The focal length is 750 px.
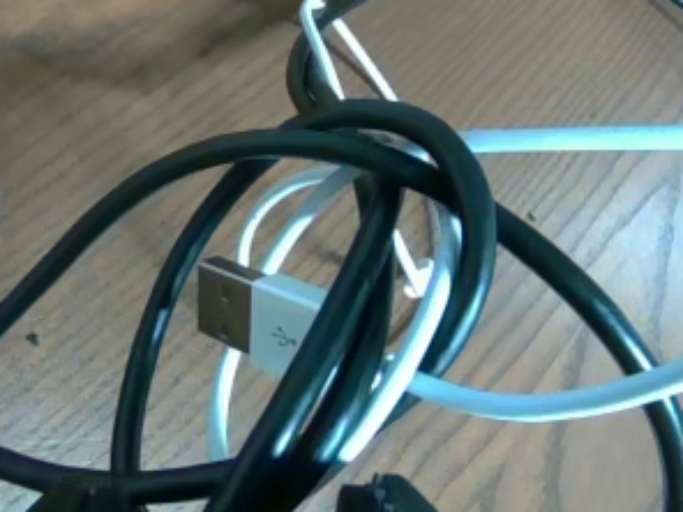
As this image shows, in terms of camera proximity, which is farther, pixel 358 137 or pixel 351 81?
pixel 351 81

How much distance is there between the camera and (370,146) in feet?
0.342

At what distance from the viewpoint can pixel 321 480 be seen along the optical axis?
9.3cm

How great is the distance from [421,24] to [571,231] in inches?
3.98

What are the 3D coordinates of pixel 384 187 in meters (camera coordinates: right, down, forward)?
(0.005, -0.009, 0.102)

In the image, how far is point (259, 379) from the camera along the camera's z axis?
20.7 centimetres

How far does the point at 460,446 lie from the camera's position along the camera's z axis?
0.249 meters

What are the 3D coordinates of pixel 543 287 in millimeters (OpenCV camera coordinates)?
(74, 12, 293)

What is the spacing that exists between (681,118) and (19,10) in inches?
12.51

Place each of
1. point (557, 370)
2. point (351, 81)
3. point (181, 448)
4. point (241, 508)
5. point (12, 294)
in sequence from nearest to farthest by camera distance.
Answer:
point (241, 508) < point (12, 294) < point (181, 448) < point (351, 81) < point (557, 370)

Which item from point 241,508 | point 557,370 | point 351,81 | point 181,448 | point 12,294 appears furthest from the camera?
point 557,370

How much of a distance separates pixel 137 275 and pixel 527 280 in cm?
15.5

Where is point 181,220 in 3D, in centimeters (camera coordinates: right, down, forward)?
(-4.5, -1.0, 20.3)

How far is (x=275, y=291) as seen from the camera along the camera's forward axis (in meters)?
0.121

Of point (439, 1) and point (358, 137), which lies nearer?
point (358, 137)

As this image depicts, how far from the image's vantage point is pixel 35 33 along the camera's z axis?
18.7 centimetres

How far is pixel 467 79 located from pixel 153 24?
0.428 feet

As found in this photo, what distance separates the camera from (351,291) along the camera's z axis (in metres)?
0.095

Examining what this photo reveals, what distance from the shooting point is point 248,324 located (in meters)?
0.125

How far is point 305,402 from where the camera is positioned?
92 millimetres

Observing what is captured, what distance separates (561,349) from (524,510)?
62 mm

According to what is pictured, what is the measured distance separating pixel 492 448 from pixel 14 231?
0.168 meters

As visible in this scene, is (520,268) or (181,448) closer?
(181,448)
